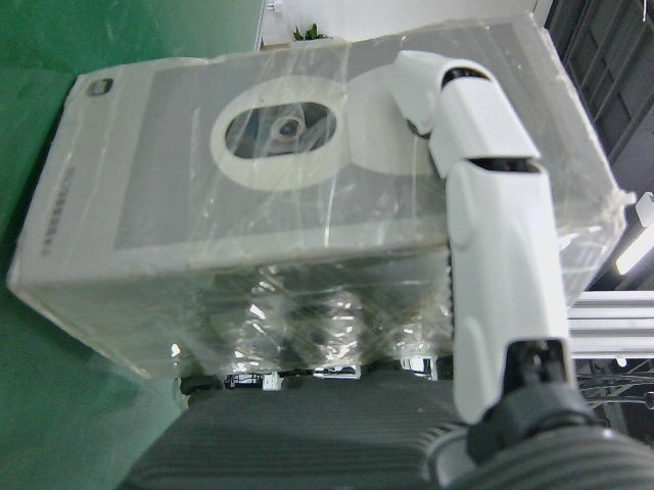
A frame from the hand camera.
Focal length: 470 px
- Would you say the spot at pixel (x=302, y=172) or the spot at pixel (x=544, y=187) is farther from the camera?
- The spot at pixel (x=302, y=172) is the more distant one.
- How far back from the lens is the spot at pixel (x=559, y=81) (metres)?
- Maybe 0.175 m.
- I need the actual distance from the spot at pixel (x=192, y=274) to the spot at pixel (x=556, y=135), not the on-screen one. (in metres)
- Looks like 0.135 m.
